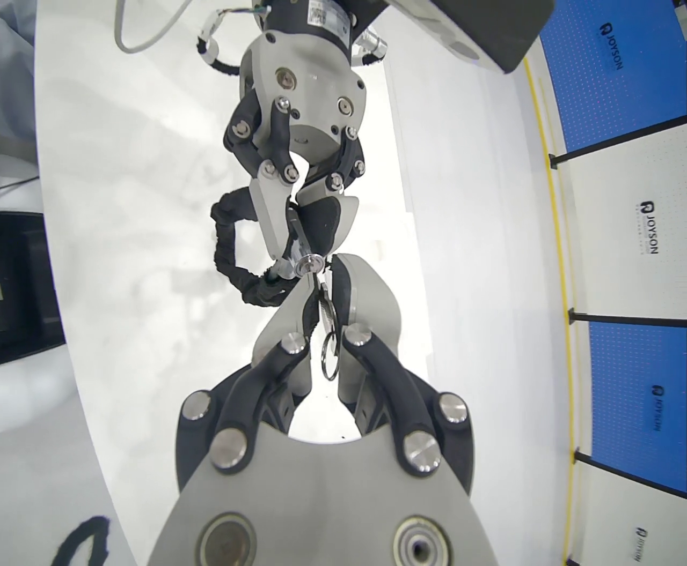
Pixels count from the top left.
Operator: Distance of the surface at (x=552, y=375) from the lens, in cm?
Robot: 215.5 centimeters
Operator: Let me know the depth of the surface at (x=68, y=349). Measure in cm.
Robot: 30.0 centimeters
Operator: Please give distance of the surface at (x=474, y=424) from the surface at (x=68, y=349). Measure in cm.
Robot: 201.4 centimeters
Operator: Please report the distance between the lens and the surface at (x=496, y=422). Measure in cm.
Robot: 170.5 centimeters
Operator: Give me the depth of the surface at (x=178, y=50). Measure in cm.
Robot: 36.9 centimeters
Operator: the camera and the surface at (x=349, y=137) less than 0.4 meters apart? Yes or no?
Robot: yes
